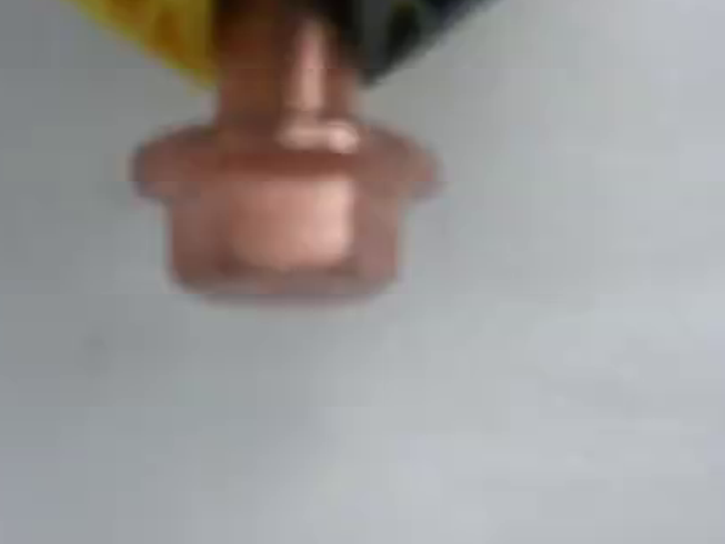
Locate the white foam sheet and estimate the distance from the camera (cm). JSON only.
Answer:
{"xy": [595, 432], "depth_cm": 15.8}

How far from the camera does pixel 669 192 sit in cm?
16.7

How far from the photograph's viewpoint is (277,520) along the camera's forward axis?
0.530 ft

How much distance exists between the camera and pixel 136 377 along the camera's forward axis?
0.562ft

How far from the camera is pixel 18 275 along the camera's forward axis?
0.588 feet

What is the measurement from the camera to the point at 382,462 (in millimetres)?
162

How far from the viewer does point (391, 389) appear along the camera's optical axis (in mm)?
165

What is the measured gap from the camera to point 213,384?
6.66 inches

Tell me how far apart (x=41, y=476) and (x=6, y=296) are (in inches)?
1.62

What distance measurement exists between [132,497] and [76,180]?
0.240 ft

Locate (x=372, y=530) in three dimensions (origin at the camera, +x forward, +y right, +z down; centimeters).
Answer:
(15.9, 0.2, 5.1)

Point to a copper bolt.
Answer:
[282, 192]

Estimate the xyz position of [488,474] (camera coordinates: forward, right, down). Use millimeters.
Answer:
(159, 24, 39)

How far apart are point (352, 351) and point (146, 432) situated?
4.7cm

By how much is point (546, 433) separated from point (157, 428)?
80 mm

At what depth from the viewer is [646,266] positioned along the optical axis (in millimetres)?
164
